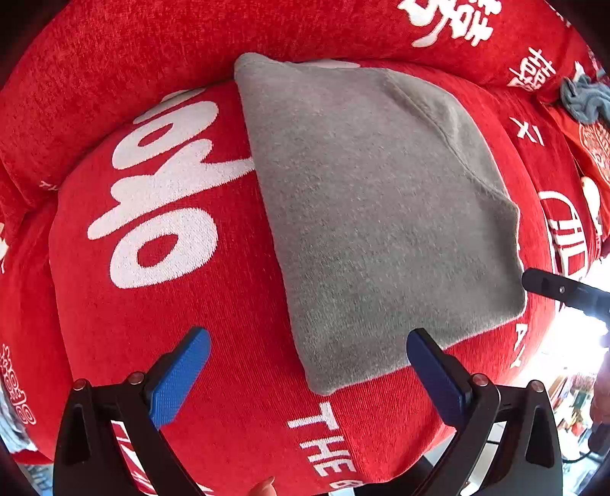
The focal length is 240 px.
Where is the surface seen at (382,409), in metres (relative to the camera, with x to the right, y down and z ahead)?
(0.068, 0.134, 0.170)

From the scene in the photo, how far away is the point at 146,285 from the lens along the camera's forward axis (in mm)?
172

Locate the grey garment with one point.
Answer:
(381, 214)

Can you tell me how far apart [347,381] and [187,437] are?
0.16 meters

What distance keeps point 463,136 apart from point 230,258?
0.788ft

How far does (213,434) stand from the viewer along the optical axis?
15.5cm

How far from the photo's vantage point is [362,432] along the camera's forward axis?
6.51 inches

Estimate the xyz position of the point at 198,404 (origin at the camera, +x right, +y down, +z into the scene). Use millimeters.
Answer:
(-91, 124, 157)

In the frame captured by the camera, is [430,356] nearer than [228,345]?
Yes

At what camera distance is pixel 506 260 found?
146 millimetres

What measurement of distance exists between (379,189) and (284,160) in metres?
0.07

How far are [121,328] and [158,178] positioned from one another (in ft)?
0.49

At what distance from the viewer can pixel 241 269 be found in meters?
0.18

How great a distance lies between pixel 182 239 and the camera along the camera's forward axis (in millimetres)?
181

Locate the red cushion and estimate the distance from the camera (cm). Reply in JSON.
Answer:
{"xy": [160, 305], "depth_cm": 17.0}

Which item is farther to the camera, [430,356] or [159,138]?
[159,138]

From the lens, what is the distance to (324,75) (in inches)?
6.80

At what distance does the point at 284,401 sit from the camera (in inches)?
6.45
